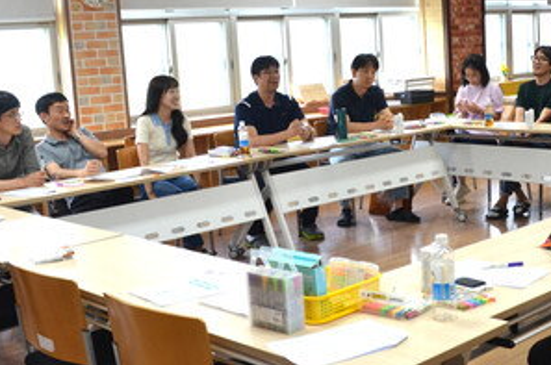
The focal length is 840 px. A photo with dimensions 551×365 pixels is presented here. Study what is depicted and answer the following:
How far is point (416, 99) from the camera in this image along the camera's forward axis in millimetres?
8814

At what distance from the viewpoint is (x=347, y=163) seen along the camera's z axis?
5.82m

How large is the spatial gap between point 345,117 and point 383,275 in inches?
139

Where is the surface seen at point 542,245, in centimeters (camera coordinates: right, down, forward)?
(89, 21, 273)

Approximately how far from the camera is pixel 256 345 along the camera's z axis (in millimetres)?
2049

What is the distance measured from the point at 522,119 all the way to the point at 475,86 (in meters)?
0.51

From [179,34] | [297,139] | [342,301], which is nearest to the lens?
[342,301]

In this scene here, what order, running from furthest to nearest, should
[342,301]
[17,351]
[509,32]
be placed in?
[509,32], [17,351], [342,301]

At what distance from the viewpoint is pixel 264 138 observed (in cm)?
578

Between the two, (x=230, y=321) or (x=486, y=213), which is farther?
(x=486, y=213)

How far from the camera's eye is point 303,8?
8.90 meters

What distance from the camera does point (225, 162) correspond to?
17.6 ft

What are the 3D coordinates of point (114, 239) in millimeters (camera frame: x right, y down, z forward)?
(-638, 229, 3401)

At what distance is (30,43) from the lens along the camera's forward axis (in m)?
7.29

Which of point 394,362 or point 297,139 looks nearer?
point 394,362

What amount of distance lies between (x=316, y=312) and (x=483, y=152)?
4.34 meters

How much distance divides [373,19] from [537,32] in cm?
339

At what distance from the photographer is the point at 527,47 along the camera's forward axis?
38.2ft

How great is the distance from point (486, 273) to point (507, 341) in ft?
1.03

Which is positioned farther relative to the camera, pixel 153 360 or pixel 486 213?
pixel 486 213

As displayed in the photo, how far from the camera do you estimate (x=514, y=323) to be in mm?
2222

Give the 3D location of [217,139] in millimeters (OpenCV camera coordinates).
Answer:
(-465, -350, 6939)

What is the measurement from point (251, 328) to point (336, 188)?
3.61 meters
